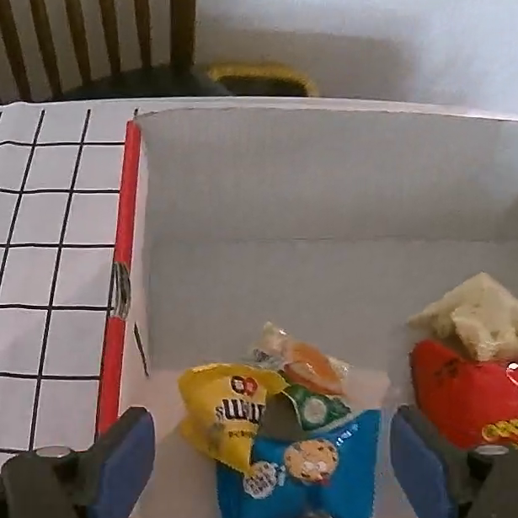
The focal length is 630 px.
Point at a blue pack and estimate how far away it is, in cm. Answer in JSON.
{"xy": [314, 474], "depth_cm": 29.0}
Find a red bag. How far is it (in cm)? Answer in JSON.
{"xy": [473, 402], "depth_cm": 30.4}
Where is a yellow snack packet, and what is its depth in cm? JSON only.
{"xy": [226, 394], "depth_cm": 30.2}
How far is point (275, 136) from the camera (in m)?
0.34
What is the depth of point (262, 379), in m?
0.32
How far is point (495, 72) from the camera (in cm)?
129.6
